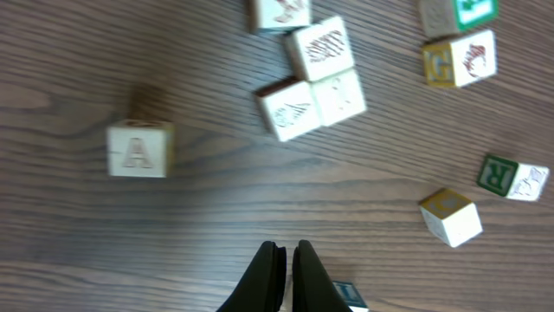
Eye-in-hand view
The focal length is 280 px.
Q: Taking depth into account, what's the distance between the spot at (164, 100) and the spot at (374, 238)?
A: About 20.4 centimetres.
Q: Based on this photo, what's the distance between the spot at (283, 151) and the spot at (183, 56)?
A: About 9.4 centimetres.
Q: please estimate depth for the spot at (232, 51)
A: About 18.5 centimetres.
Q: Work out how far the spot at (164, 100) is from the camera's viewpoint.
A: About 18.6 centimetres.
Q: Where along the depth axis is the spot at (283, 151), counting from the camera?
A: About 21.1 centimetres.
